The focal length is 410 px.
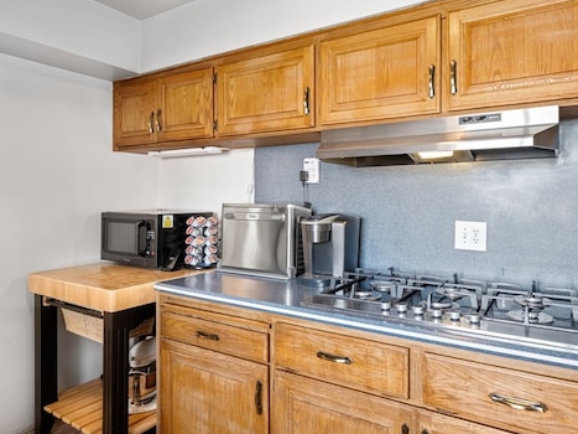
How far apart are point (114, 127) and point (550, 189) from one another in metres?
2.51

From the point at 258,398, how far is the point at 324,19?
1592 mm

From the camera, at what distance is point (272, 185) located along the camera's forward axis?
7.80 ft

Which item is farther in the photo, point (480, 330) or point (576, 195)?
point (576, 195)

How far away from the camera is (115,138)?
8.87 ft

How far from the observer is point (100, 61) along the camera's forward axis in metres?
2.32

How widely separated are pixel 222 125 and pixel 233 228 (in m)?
0.54

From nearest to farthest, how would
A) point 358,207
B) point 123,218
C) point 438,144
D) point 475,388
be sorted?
point 475,388
point 438,144
point 358,207
point 123,218

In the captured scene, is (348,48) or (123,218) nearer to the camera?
(348,48)

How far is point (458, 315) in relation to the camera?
1.26 meters

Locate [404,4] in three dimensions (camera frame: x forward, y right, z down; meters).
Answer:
(1.54, 0.46, -0.84)

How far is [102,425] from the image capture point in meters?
2.05

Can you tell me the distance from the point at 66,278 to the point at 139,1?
1539 mm

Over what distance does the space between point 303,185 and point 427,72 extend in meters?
0.95

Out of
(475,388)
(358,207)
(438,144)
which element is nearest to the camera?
(475,388)

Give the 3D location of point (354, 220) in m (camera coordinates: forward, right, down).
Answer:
(2.01, 0.33, 0.01)

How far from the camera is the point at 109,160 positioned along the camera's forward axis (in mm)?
2721

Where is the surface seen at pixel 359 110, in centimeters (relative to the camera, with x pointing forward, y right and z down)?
(168, 30, -45)

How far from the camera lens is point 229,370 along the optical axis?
5.55ft

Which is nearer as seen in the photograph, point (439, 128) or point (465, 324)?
point (465, 324)

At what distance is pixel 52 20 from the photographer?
2.11 metres

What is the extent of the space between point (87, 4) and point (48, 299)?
1596 millimetres

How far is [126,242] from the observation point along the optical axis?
2.46m
